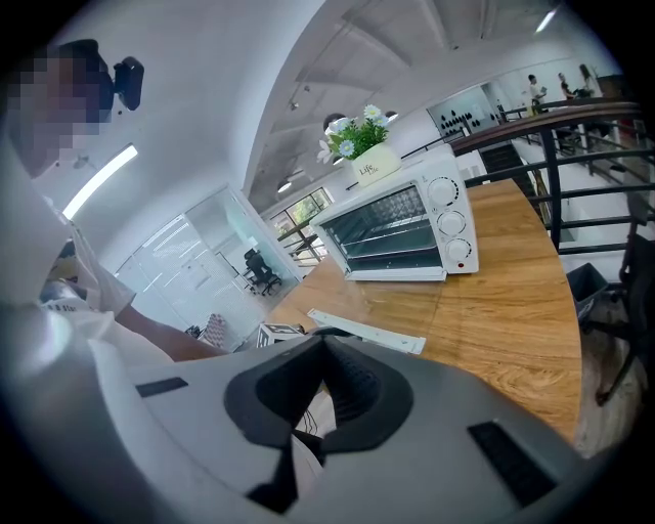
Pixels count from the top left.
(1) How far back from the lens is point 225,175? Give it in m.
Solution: 2.349 meters
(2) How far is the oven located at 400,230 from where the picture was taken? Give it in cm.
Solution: 36.2 centimeters
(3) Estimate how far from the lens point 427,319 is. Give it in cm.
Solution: 29.3 centimeters
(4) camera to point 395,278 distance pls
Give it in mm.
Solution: 436 millimeters
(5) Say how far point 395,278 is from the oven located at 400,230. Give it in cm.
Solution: 15.0 centimeters
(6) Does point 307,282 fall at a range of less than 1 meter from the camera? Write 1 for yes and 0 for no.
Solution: 1
